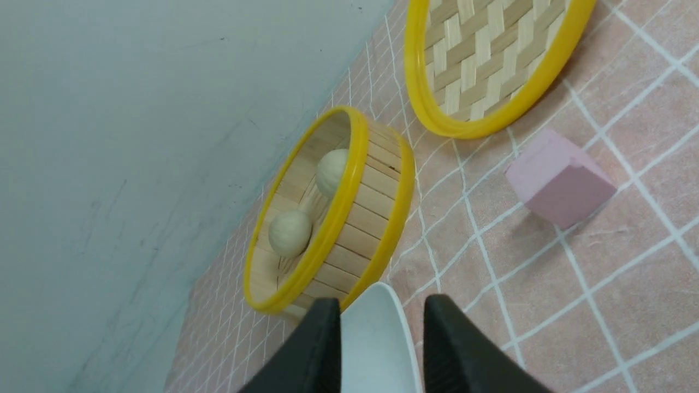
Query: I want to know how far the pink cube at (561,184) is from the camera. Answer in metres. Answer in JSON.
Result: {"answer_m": 0.247}
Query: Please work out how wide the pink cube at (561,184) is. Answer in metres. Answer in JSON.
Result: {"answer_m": 0.048}
